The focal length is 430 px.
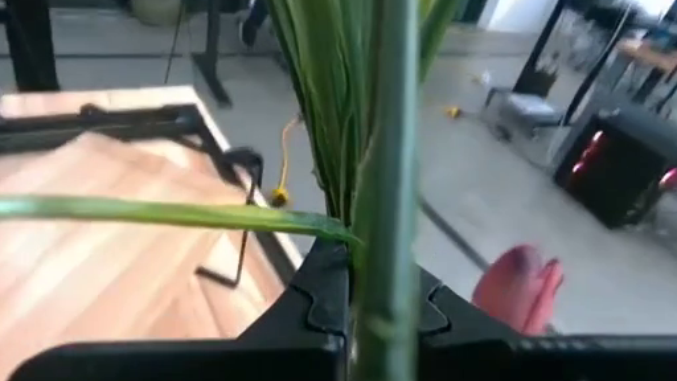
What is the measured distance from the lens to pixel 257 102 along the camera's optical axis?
2713mm

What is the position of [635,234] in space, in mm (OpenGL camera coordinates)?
(1680, -250, -2497)

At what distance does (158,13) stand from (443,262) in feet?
9.12

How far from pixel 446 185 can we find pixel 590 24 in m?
1.66

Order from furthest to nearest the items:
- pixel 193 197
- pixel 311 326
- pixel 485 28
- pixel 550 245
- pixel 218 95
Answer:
pixel 485 28
pixel 218 95
pixel 550 245
pixel 193 197
pixel 311 326

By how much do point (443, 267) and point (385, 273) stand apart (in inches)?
76.32

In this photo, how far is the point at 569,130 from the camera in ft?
10.64

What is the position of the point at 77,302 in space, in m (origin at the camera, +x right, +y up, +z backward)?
(-0.189, -0.081, -0.301)

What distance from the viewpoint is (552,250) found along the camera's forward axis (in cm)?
221.6

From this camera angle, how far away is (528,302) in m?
0.21

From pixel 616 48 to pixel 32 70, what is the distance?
10.112ft

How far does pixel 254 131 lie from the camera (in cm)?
242.4

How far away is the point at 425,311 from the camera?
0.07 meters

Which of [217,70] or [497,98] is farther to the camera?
[497,98]

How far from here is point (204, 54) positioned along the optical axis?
2.77 meters

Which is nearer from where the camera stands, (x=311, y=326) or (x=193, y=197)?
(x=311, y=326)

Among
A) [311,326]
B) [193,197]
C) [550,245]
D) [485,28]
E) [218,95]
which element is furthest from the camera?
[485,28]

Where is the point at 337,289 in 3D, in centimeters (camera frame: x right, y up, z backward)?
(0.0, -1.7, -7.3)

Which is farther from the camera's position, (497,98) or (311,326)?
(497,98)

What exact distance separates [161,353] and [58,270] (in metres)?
0.35

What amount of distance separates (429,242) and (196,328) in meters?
1.68

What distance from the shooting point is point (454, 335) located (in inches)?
2.31

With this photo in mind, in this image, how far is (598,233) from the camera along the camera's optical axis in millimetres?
2429
